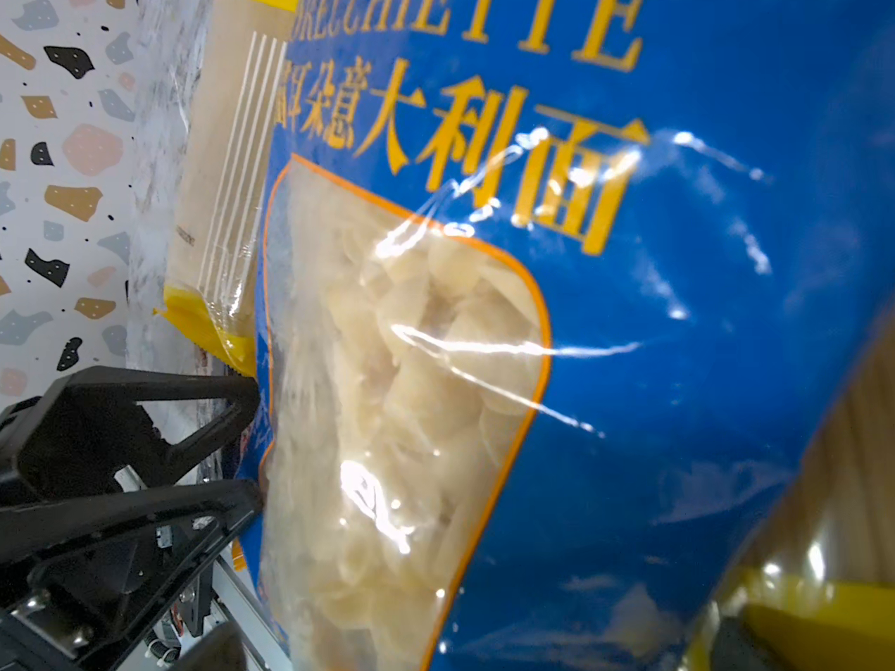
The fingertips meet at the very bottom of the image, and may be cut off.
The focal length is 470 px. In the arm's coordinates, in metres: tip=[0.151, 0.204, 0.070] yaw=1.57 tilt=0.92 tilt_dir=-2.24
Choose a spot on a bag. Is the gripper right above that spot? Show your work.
Bag: pixel (623, 174)
Where the gripper would land: (473, 646)
Gap right in the picture ≈ 0.040 m
Gap up in the picture ≈ 0.072 m
Picture right, in the arm's axes = (cos(yaw), sin(yaw)) = (cos(1.57), sin(1.57)) = (0.001, 1.000)
Picture up, in the arm's axes = (-sin(yaw), cos(yaw)) = (-1.000, 0.001)
Move = gap right × picture right + gap up × picture up = 0.040 × (0.001, 1.000) + 0.072 × (-1.000, 0.001) = (-0.072, 0.040) m
Target = tip + move = (0.151, 0.204) + (-0.072, 0.040) = (0.079, 0.244) m
Distance to move = √((-0.072)² + 0.040²) = 0.082 m
Lined up (within 0.02 m)? 0.082 ≥ 0.02, so no
